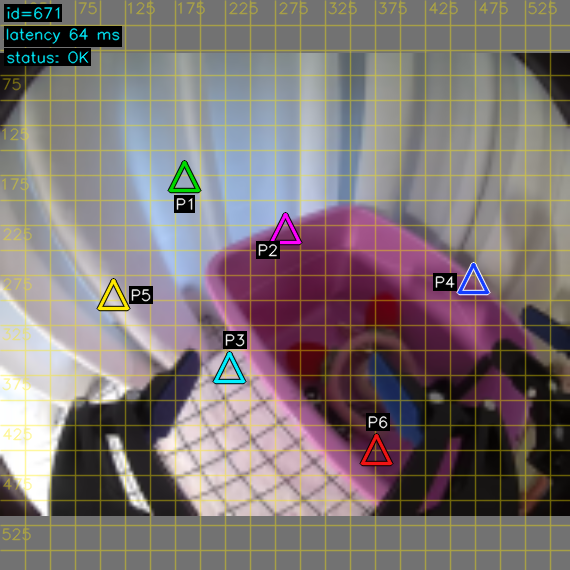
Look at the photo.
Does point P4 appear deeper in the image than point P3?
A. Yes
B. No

B

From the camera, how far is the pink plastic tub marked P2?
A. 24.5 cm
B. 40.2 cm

A

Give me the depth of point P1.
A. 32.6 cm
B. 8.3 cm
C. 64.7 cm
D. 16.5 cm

D

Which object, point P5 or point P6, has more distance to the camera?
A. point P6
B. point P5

A

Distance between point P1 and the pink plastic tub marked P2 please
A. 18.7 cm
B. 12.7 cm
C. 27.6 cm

B

